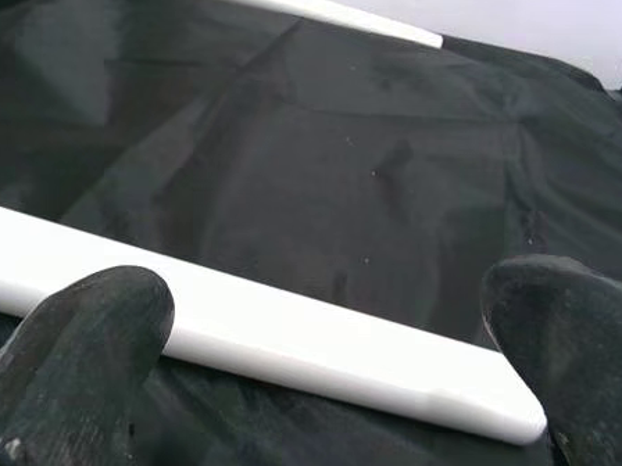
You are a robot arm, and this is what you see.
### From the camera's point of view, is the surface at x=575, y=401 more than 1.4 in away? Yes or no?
yes

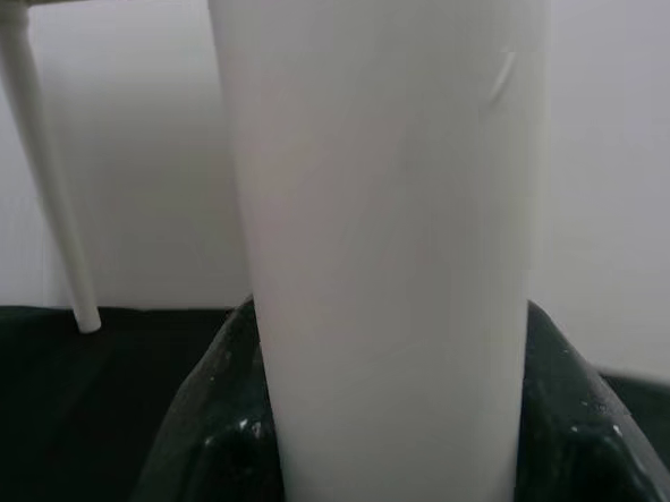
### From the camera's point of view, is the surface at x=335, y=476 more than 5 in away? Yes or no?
no

